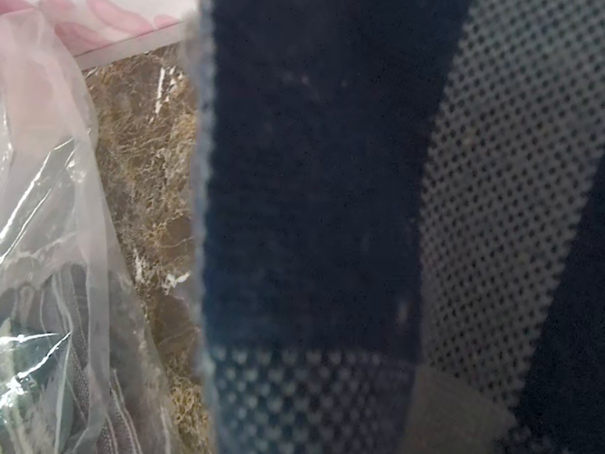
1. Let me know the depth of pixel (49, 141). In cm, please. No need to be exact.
41
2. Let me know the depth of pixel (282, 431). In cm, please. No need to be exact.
7
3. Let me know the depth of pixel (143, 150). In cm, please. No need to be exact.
38
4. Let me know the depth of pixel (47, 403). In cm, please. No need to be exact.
29
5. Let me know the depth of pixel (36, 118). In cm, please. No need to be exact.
41
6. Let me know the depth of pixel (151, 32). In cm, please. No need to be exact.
44
